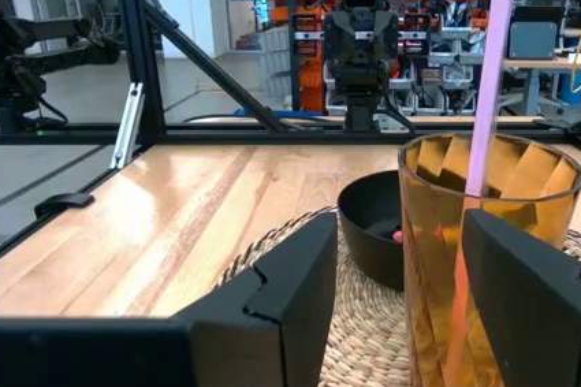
I need the approach-axis distance from the fingertips to the black bowl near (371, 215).
=> Around 12.3 inches
